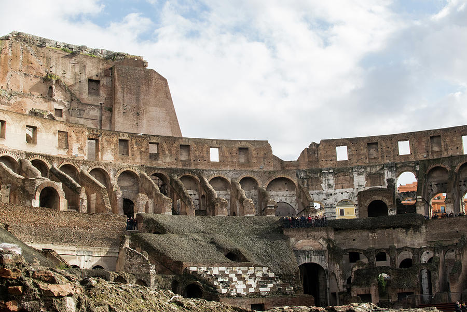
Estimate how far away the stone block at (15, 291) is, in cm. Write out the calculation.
Edges: (7, 289), (22, 289)
True size: about 38.0 cm
Apparent size = 22 - 7 = 15 px
Focal length: about 640 px
Depth = focal length * true size / apparent size = 640 * 38.0 / 15 = 1621.3 cm
